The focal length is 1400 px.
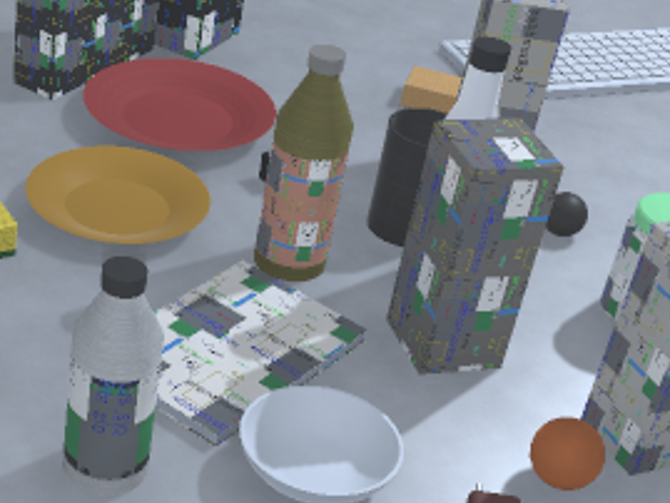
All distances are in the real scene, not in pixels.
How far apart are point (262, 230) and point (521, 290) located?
0.771 ft

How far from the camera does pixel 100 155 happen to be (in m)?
1.331

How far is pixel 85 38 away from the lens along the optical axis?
144.7 centimetres

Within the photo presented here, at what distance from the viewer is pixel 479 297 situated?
112.4cm

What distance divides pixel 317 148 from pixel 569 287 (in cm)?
29.0

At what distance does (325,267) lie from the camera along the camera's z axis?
1.262 m

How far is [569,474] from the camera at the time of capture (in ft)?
3.386

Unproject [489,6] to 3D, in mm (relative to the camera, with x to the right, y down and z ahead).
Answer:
(142, -227, 1341)

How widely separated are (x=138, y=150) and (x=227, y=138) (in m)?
0.112

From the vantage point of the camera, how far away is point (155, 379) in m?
0.937

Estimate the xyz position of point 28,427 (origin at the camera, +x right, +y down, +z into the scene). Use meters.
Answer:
(-0.226, 0.130, 1.014)

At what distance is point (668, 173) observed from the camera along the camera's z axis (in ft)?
4.994

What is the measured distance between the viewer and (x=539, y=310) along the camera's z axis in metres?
1.262

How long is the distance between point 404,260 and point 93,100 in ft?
1.381
